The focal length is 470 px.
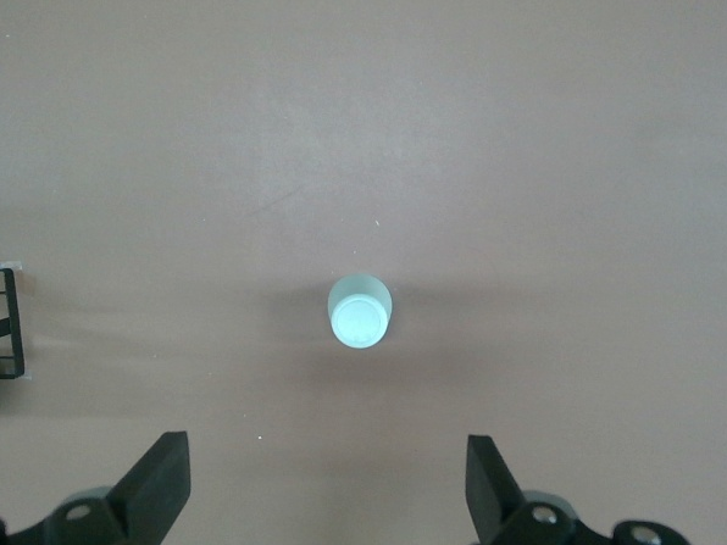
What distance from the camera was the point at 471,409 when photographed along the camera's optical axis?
22.60 inches

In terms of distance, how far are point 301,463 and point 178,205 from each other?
1.132 feet

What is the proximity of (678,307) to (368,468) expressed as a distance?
422mm

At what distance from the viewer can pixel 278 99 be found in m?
0.523

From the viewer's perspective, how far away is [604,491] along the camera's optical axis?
59.0 centimetres

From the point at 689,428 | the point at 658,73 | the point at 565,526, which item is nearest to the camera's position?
the point at 565,526

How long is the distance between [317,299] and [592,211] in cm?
33.3

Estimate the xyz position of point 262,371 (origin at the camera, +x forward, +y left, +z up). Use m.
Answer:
(0.567, 0.121, -0.119)

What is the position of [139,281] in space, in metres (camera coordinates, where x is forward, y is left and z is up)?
(0.551, 0.262, -0.010)

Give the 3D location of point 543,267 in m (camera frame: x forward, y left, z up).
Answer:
(0.550, -0.210, 0.006)

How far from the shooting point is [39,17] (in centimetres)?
51.0

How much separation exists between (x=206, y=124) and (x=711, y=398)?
26.93 inches

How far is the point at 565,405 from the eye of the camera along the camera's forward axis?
0.574 metres

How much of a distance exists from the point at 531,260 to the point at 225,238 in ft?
1.168

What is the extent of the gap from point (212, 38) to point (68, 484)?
566mm

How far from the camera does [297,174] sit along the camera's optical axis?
0.535 metres

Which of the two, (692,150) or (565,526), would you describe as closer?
(565,526)

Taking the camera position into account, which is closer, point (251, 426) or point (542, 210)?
point (542, 210)

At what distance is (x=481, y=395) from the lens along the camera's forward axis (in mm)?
572

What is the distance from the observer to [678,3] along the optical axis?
1.675 ft

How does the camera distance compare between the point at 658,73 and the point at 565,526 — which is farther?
the point at 658,73

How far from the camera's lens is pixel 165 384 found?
568 millimetres

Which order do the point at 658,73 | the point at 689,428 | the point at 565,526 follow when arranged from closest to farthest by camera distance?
the point at 565,526
the point at 658,73
the point at 689,428
